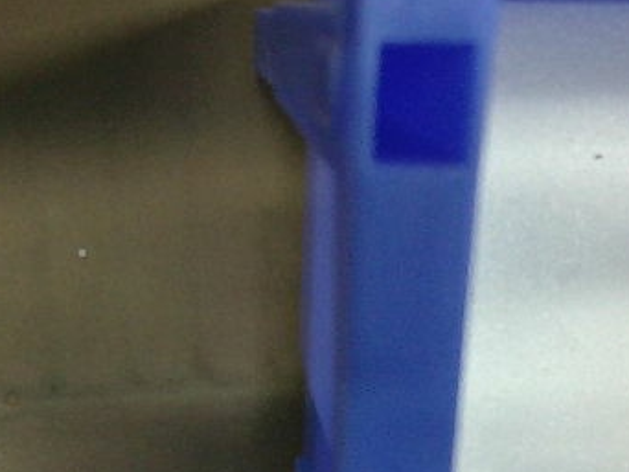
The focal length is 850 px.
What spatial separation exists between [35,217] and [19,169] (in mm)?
13

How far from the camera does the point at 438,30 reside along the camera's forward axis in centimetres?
7.9

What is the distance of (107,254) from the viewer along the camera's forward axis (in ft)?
0.742

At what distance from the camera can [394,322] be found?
0.282 feet

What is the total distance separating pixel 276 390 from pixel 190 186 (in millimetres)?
67

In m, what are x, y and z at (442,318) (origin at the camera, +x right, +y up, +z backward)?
(0.013, -0.008, -0.086)

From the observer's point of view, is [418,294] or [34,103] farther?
[34,103]

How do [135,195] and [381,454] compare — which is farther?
[135,195]

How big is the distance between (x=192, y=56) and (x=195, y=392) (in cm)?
9.5

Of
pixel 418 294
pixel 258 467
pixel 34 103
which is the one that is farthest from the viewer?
pixel 258 467

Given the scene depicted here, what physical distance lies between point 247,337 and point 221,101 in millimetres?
67

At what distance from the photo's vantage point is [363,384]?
0.288 ft

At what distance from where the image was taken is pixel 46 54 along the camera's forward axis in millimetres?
208

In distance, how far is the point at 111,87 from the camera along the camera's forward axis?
8.38 inches

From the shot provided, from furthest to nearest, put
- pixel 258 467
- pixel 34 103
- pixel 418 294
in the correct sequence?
pixel 258 467 > pixel 34 103 > pixel 418 294

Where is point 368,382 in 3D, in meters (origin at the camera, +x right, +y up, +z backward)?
(0.006, -0.015, -0.088)

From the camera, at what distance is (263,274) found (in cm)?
23.6

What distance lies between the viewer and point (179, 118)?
0.218 metres

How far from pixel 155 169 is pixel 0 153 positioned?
1.52 inches

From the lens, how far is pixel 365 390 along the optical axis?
0.288 ft

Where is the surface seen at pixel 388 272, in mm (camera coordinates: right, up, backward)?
(7, -4, -84)

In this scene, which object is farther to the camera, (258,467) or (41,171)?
(258,467)

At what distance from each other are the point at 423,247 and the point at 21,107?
15.5cm
